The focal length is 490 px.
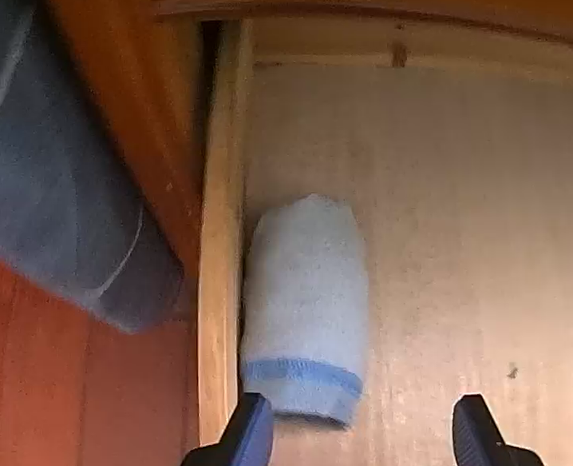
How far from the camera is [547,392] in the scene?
0.22 metres

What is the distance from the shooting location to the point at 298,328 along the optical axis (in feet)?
0.60

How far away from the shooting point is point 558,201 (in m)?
0.26

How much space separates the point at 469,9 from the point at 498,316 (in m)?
0.16

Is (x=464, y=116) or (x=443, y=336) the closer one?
(x=443, y=336)

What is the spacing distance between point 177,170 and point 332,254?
78mm

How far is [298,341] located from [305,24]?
186 mm

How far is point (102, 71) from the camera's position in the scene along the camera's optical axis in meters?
0.15

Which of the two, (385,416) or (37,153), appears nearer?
(37,153)

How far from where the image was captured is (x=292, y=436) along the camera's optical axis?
0.695 ft

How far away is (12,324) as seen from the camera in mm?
491

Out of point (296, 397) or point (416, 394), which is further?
point (416, 394)

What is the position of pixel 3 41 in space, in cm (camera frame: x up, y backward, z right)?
(5.4, -11.3, -8.0)

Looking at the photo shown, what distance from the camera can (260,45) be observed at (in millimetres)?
283

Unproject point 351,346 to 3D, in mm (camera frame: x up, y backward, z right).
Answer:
(-44, -187, 25)

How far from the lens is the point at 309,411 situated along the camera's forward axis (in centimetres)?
17.4

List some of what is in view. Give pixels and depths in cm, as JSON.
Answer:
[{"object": "open drawer", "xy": [218, 241], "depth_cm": 17.9}]

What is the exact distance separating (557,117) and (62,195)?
0.965 ft
